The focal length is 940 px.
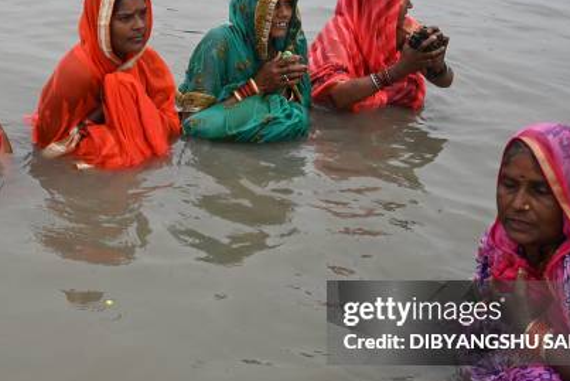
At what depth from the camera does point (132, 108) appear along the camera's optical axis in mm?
5141

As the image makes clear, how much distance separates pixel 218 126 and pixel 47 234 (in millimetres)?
1583

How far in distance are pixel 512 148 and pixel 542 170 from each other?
14 centimetres

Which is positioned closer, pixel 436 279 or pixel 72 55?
pixel 436 279

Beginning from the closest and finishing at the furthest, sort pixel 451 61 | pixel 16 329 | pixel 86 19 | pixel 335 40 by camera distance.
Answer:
pixel 16 329, pixel 86 19, pixel 335 40, pixel 451 61

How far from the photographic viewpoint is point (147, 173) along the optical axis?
500 cm

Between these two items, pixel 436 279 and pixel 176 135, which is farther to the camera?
pixel 176 135

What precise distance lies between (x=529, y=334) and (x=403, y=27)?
349cm

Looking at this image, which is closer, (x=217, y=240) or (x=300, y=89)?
(x=217, y=240)

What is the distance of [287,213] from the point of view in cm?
462

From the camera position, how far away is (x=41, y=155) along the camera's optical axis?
513 cm

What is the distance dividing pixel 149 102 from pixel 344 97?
1365mm

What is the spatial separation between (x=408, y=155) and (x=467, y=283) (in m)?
1.73

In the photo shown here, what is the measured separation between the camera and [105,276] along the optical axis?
12.6 ft

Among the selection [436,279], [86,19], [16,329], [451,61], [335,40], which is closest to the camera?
[16,329]

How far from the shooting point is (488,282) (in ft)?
11.1

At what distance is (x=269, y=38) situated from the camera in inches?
222

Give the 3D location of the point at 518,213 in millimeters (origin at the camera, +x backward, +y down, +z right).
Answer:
(-3062, 74, 755)

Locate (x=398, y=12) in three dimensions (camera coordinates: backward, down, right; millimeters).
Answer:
(-6057, -1136, 721)

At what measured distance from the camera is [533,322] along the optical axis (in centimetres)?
306

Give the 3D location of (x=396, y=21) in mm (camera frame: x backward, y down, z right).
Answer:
(-6074, -1076, 714)

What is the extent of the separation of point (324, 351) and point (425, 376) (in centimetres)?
38

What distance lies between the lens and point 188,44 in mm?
7432
